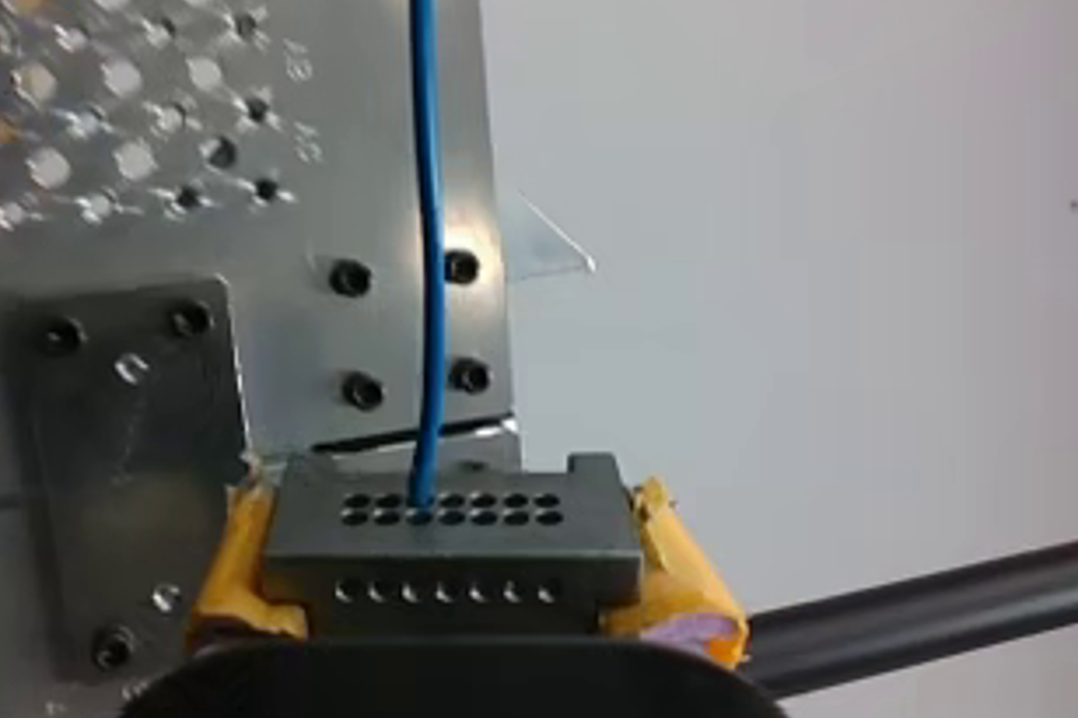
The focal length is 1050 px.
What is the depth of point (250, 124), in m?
0.264
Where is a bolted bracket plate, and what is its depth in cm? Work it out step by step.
Position in the image: (124, 373)
Opposite edges: (34, 494), (242, 464)
Apparent size = sqrt((242 - 34)^2 + (494 - 464)^2) = 210 px
Actual size ≈ 5.1 cm
Distance = focal length * actual size / apparent size = 1050 * 5.1 / 210 = 25.5 cm
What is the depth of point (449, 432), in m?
0.291
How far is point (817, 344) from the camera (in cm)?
36.0
